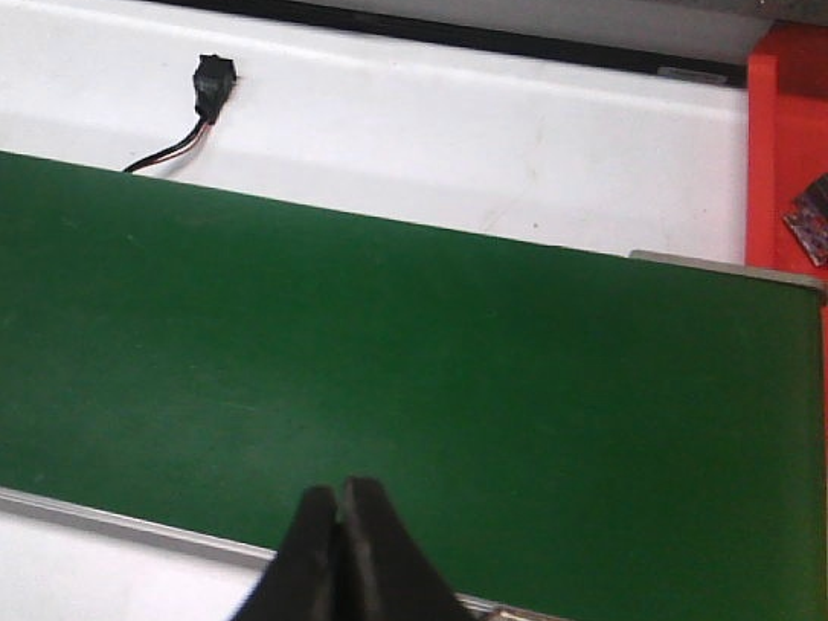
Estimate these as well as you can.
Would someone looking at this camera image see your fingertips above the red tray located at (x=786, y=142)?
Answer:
No.
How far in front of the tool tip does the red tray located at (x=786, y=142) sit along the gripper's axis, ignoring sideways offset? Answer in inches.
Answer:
13.0 inches.
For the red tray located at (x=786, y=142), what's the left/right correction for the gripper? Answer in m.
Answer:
0.241 metres right.
